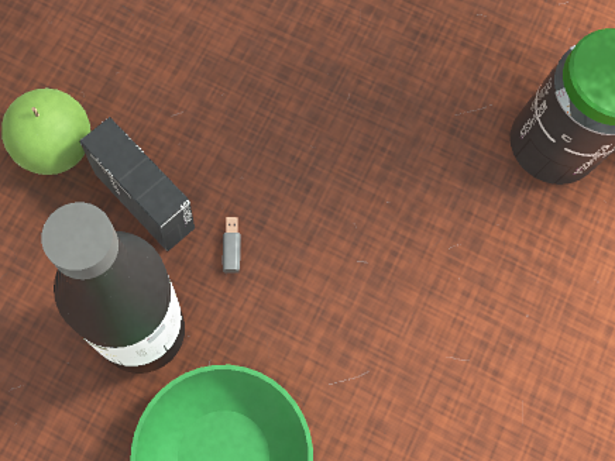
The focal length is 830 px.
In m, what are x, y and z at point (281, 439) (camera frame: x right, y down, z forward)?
(-0.017, 0.136, 0.543)

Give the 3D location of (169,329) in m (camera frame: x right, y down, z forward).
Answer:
(-0.082, 0.059, 0.489)

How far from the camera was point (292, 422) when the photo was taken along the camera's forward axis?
53.4cm

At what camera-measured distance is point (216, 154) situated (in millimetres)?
608

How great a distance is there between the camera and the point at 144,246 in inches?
16.99

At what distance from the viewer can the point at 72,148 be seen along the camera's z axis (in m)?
0.56

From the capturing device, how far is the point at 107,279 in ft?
1.22

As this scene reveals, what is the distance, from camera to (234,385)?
0.54 metres

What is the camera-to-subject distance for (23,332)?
0.56m

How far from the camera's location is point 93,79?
0.62 m

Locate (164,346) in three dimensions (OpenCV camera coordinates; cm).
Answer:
(-8.8, 7.1, 50.6)

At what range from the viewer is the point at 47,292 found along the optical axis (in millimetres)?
570
